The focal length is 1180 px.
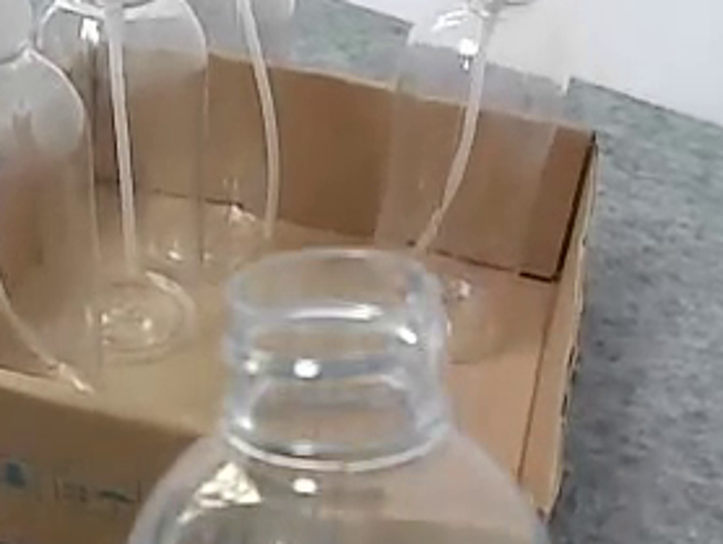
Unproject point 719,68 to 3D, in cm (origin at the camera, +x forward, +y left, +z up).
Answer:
(46.3, -13.7, 7.7)

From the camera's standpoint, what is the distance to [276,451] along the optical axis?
111 mm

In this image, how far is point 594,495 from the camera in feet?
1.11

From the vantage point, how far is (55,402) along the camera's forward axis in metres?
0.24

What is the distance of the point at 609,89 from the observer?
0.49 m

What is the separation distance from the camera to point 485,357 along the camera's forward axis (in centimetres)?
36.9

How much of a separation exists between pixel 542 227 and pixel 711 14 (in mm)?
127

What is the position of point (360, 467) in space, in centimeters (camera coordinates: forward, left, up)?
(11.0, 0.0, -1.8)

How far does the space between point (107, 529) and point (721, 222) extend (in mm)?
260

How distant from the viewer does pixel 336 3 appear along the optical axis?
534mm

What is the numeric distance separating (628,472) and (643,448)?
11 millimetres

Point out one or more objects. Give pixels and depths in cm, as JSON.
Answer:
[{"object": "uncapped bottle", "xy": [339, 514], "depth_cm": 10.9}]

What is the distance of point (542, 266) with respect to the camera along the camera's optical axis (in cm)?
39.1

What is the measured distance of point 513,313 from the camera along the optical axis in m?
0.38

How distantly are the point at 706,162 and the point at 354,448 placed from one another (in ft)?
1.23
